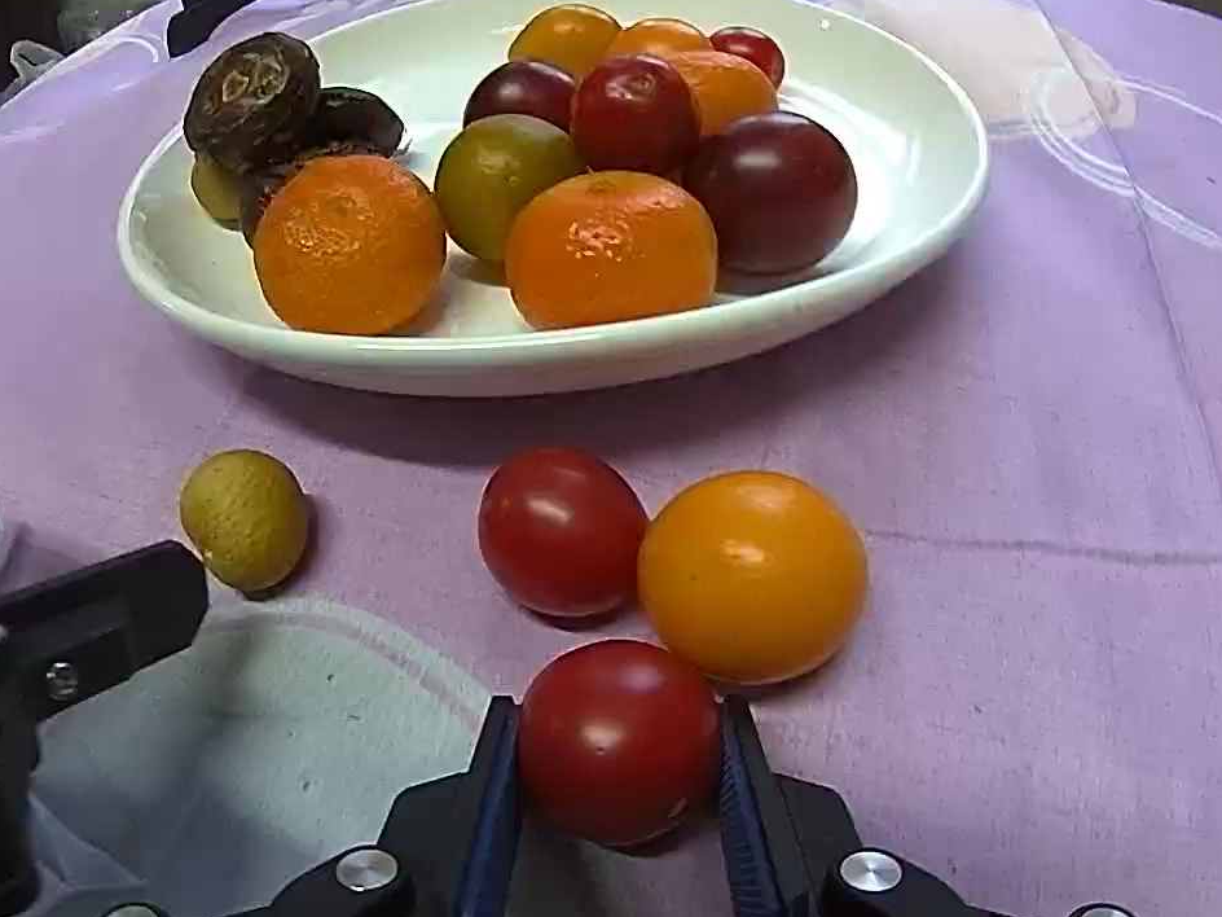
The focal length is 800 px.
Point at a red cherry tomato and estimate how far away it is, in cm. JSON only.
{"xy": [619, 742], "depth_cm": 10.4}
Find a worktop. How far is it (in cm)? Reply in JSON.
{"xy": [1199, 545], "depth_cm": 14.3}
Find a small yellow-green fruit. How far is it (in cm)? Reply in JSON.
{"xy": [244, 522], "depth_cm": 13.6}
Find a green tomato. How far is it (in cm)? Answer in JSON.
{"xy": [502, 185], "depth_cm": 16.6}
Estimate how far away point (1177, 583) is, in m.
0.14
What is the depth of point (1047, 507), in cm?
15.1
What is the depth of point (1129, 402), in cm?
16.7
